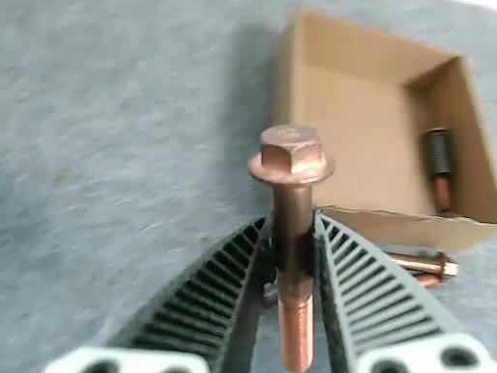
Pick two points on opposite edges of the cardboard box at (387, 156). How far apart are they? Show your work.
True size: about 17.1 cm
Edge pixels: (350, 22), (412, 244)
Apparent size = sqrt((412 - 350)^2 + (244 - 22)^2) = 230 px
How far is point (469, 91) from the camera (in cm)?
36.7
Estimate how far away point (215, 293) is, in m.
0.094
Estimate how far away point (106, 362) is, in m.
0.074
